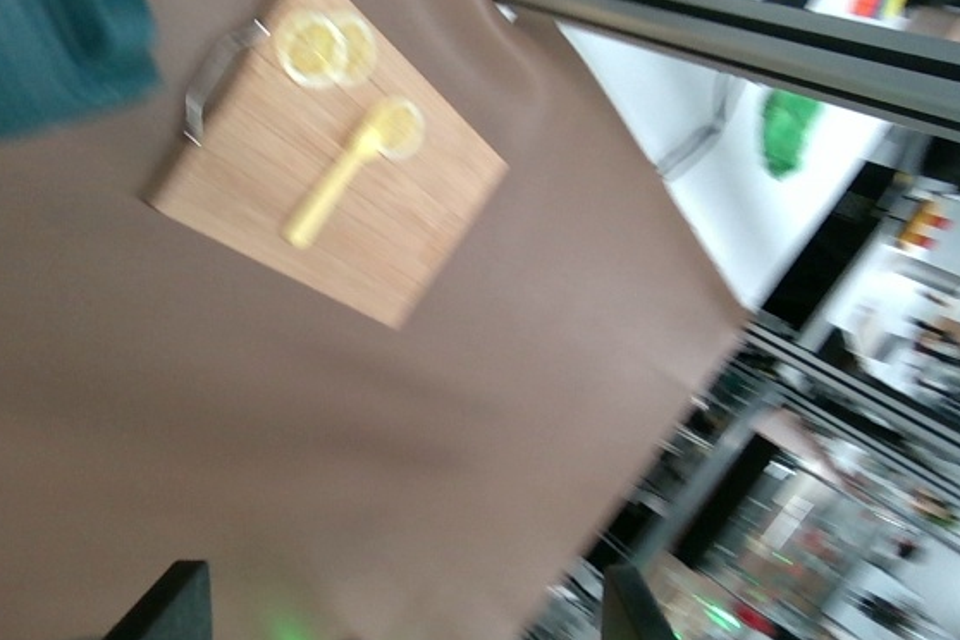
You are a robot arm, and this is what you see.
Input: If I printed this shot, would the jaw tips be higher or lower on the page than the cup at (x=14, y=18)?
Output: Lower.
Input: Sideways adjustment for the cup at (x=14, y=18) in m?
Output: 0.138 m to the left.
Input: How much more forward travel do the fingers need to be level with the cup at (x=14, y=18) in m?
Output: 0.077 m.
